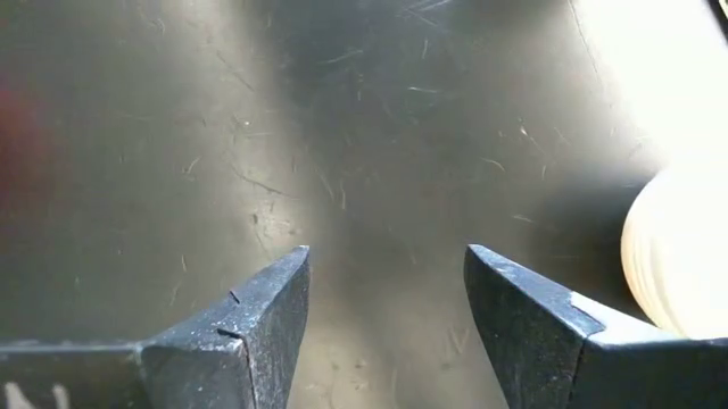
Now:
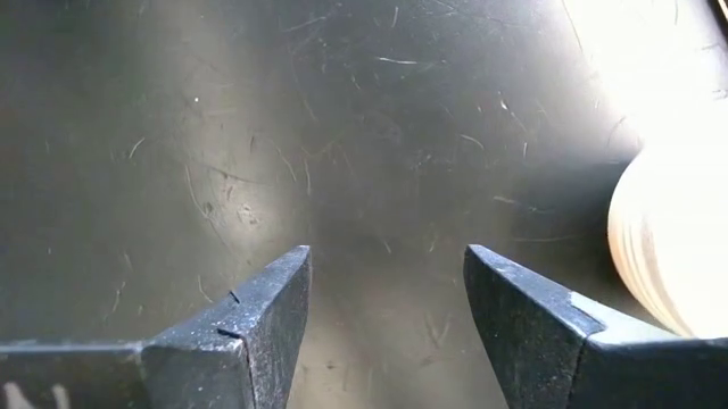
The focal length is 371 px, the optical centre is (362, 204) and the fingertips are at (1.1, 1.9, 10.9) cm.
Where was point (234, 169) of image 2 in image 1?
[277, 185]
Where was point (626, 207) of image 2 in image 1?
[637, 226]
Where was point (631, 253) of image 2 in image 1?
[641, 270]
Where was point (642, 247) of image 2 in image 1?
[650, 265]
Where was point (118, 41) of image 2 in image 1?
[181, 71]
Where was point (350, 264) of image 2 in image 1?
[376, 272]
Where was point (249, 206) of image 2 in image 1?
[289, 218]
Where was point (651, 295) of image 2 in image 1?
[658, 310]
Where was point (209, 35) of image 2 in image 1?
[259, 66]
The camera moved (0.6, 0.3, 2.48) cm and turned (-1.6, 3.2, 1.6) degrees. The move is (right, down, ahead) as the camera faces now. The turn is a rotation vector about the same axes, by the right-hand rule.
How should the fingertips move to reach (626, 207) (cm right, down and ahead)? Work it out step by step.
In image 1: (637, 226)
Lens distortion: small, but the parallax is too slight for a reliable depth
Estimated depth: about 20.9 cm
Right of the camera: about 15.1 cm
Down from the camera: about 0.1 cm
From the fingertips = (right, down, depth) - fingertips = (15.1, 0.1, 20.9) - (1.1, 1.9, 10.9) = (14.0, -1.8, 10.0) cm
If I closed now, would that point be between the fingertips? no
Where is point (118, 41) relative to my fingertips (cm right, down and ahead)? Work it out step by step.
In image 1: (181, 71)
Lens distortion: small
Without the rotation = (181, 71) rotated by (1.6, -3.2, -1.6) degrees = (149, 61)
Parallax in x = 149 - 118 = 31 px
Pixels from centre = 149 - 362 = -213 px
Depth = (focal length * move right - pixels from centre * move ahead) / parallax = (371 * 0.6 - (-213) * 2.48) / 31 = (222.6 - (-528.24)) / 31 = 750.84 / 31 = 24.2 cm
Right of the camera: about -16.1 cm
Down from the camera: about -10.8 cm
From the fingertips = (right, down, depth) - fingertips = (-16.1, -10.8, 24.2) - (1.1, 1.9, 10.9) = (-17.2, -12.7, 13.3) cm
If I closed now, would that point be between the fingertips? no
